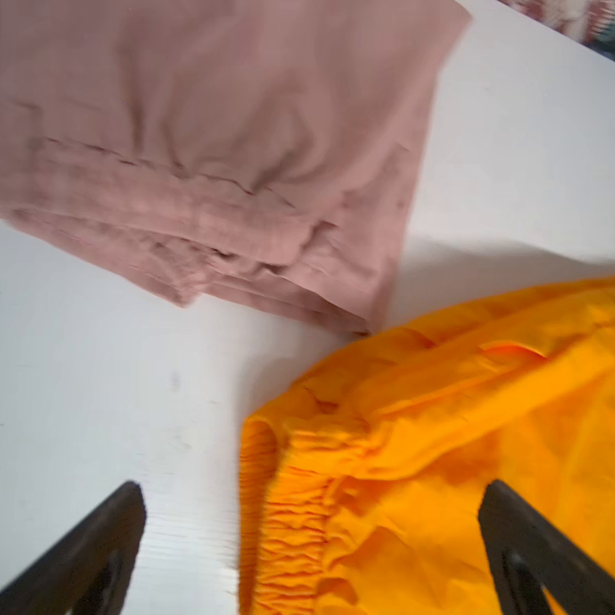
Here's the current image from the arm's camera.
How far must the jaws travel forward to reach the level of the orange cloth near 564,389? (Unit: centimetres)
About 13 cm.
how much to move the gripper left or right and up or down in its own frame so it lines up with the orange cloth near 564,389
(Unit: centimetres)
The gripper should go 18 cm to the right and 7 cm down.
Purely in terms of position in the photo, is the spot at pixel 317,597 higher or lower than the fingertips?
In the photo, the spot at pixel 317,597 appears lower than the fingertips.
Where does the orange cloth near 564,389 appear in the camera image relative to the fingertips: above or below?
In the camera image, the orange cloth near 564,389 is above the fingertips.
